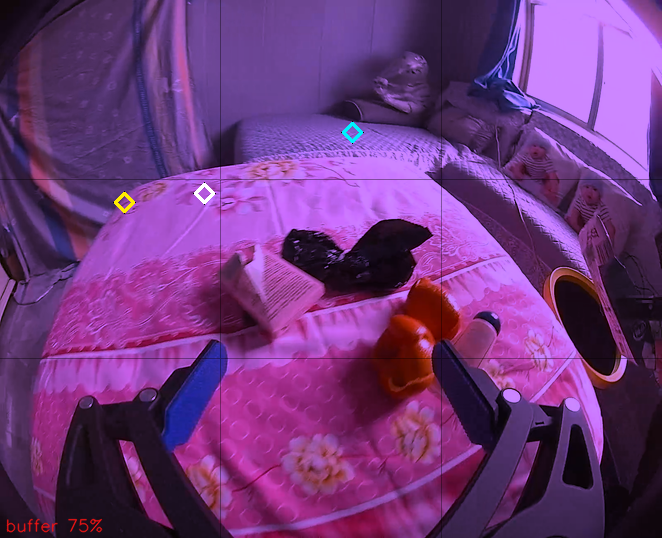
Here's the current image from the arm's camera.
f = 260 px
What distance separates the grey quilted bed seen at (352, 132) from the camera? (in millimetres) 1259 mm
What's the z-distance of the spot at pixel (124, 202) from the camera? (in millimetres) 405 mm
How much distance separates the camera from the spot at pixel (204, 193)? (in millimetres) 411 mm
